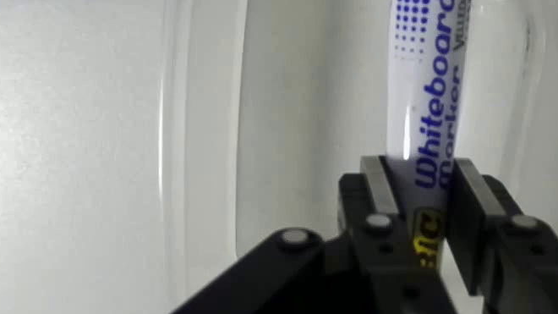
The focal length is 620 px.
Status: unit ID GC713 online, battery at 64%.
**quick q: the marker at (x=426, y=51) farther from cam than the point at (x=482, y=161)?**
No

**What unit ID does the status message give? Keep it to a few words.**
GC713

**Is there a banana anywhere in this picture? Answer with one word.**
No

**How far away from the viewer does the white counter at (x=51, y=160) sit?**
Roughly 0.274 m

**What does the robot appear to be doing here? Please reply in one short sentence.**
The gripper is picking up or placing a whiteboard marker at a clear container.

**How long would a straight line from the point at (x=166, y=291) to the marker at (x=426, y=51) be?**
Roughly 0.196 m

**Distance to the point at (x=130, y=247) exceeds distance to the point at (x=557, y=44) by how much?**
Roughly 0.063 m

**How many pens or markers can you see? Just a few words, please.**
Just one

